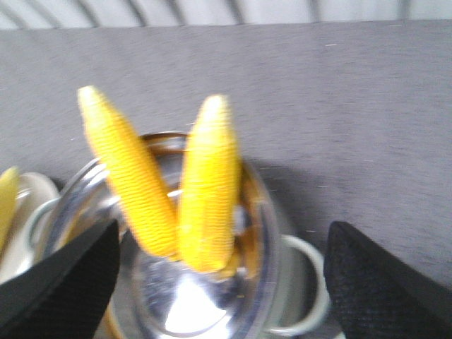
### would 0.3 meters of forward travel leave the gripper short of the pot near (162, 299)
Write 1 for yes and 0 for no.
0

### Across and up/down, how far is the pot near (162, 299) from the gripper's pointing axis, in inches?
left 2.7 inches, down 8.6 inches

